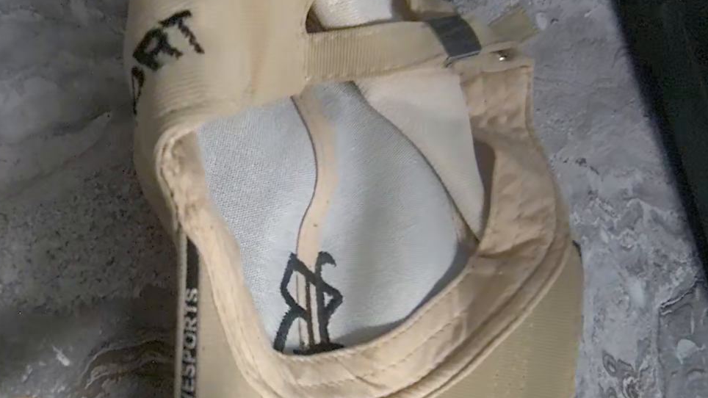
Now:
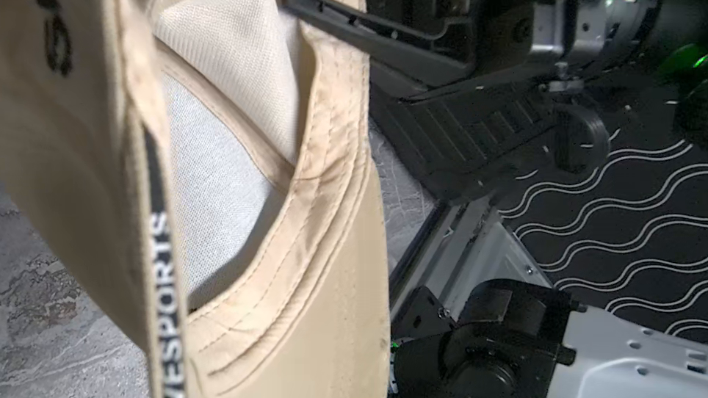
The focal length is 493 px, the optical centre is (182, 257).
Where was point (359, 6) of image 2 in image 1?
moved
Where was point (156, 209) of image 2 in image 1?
moved
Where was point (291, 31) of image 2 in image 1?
moved
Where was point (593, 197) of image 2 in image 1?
out of view
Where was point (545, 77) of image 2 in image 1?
moved
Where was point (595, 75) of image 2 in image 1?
out of view
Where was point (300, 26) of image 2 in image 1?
moved
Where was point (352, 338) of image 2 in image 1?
moved
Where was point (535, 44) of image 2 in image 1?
out of view
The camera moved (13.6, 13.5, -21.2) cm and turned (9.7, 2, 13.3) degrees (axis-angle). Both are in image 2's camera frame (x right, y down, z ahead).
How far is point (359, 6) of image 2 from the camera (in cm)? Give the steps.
In image 1: it moved, so can't triangulate
Depth ≈ 20.8 cm
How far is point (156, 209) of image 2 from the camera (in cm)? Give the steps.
In image 1: it moved, so can't triangulate
Depth ≈ 6.6 cm
